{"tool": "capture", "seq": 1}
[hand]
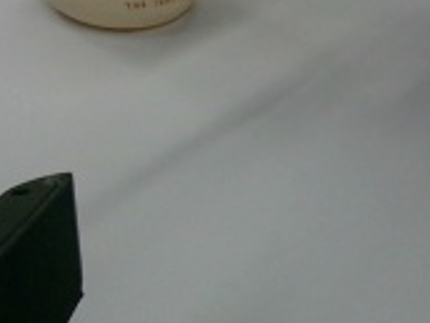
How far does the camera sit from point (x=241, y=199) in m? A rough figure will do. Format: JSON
{"value_m": 0.25}
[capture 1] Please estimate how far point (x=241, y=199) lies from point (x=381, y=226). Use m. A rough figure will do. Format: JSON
{"value_m": 0.06}
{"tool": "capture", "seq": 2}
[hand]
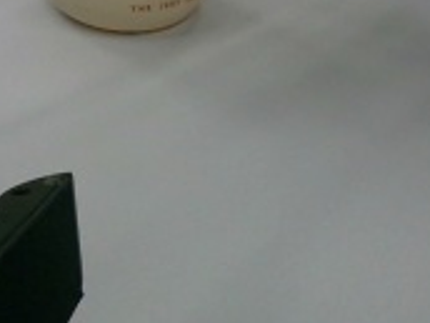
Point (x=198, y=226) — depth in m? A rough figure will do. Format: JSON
{"value_m": 0.23}
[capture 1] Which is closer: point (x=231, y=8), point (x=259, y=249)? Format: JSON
{"value": "point (x=259, y=249)"}
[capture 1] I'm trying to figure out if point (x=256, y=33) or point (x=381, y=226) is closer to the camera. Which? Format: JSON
{"value": "point (x=381, y=226)"}
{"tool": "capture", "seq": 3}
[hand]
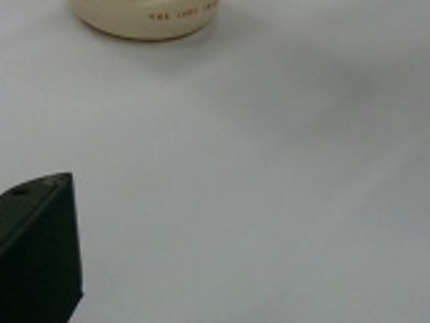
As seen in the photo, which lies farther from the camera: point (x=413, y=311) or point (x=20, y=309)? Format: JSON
{"value": "point (x=413, y=311)"}
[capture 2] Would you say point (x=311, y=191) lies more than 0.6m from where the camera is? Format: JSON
{"value": false}
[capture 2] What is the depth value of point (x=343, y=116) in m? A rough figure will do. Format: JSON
{"value_m": 0.30}
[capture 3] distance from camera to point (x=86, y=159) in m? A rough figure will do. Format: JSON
{"value_m": 0.26}
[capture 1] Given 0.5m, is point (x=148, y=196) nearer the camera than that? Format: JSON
{"value": true}
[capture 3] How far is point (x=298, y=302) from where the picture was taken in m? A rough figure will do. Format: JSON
{"value_m": 0.21}
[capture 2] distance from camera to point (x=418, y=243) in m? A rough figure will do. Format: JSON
{"value_m": 0.24}
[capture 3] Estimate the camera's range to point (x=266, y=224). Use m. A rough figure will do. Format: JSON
{"value_m": 0.24}
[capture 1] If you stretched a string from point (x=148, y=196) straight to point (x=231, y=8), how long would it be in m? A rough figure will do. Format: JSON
{"value_m": 0.19}
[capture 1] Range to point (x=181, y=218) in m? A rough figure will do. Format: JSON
{"value_m": 0.24}
